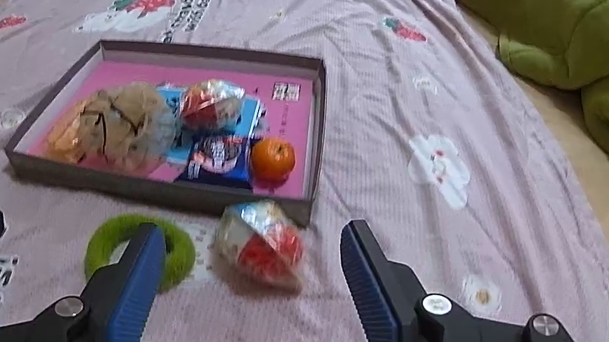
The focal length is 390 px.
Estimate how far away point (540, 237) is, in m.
0.269
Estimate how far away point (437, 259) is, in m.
0.265
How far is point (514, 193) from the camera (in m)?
0.314
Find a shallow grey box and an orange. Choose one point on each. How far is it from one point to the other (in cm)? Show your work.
Shallow grey box: pixel (162, 194), depth ≈ 31.1 cm
Orange: pixel (275, 154), depth ≈ 33.0 cm
Difference in the image plane ≈ 9.8 cm
Depth difference = 33.0 - 31.1 = 1.9 cm
Distance = √(difference in the image plane² + depth difference²) = √(9.8² + 1.9²) = 10.0 cm
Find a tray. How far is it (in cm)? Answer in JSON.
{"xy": [282, 85], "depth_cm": 45.7}
